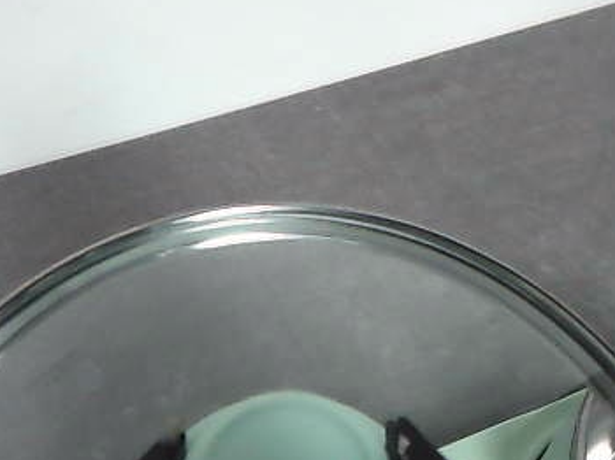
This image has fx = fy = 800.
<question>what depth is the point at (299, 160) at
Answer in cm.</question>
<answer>Its depth is about 58.1 centimetres.</answer>
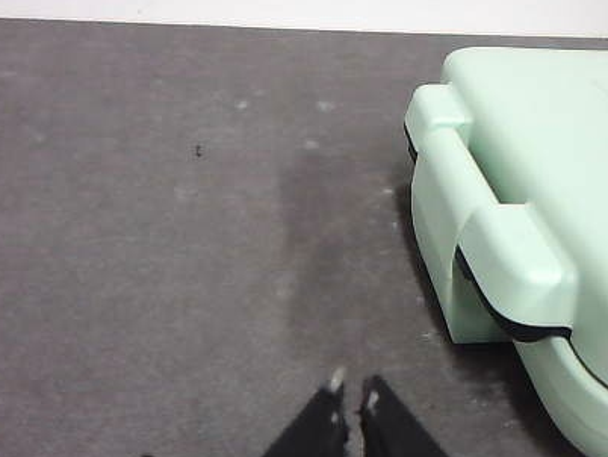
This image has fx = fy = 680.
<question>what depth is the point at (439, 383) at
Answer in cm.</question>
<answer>Its depth is about 28.9 centimetres.</answer>
